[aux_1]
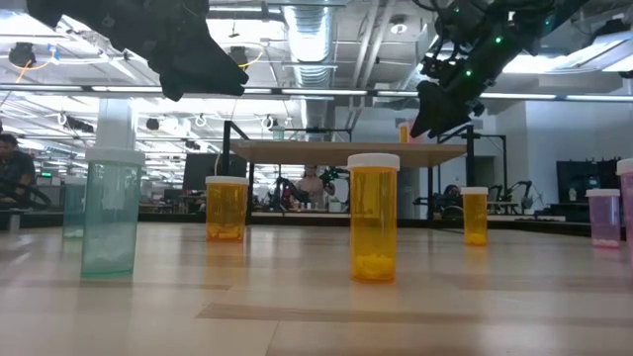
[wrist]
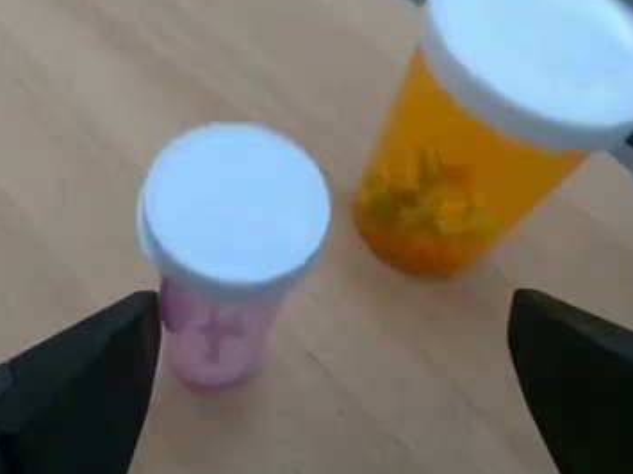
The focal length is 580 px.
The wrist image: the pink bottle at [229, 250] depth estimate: 7.6 cm
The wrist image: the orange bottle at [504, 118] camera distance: 9.8 cm
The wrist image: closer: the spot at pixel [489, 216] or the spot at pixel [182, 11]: the spot at pixel [489, 216]
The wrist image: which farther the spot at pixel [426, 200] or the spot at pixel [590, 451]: the spot at pixel [426, 200]
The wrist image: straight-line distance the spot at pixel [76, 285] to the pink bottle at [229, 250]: 7.0 cm
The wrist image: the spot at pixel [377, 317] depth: 14.2 cm
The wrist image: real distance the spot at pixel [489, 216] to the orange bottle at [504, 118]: 3.0 cm
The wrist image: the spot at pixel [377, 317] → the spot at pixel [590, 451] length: 6.3 cm
